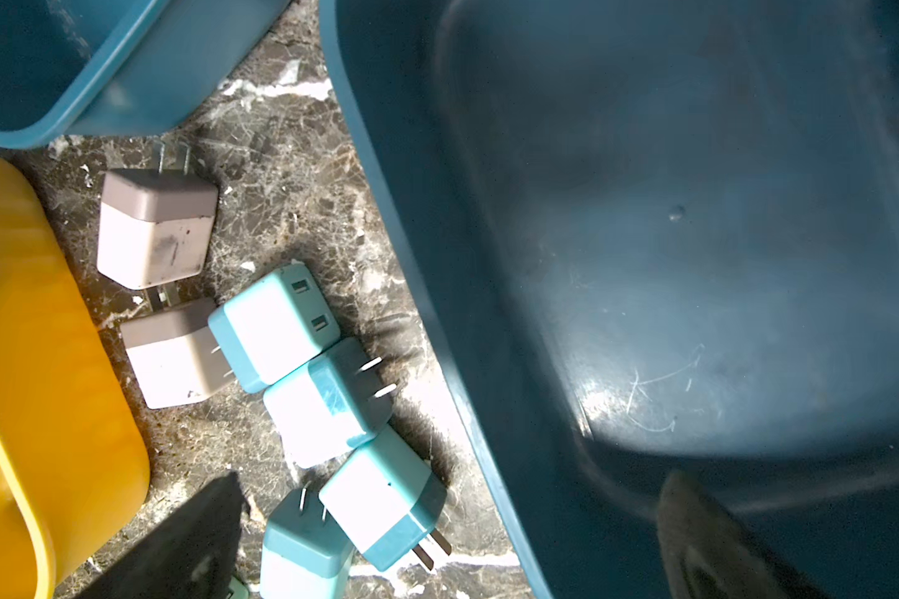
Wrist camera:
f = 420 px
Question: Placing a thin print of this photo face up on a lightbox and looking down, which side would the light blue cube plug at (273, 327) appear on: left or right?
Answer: left

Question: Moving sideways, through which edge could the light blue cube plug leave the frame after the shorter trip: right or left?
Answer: left

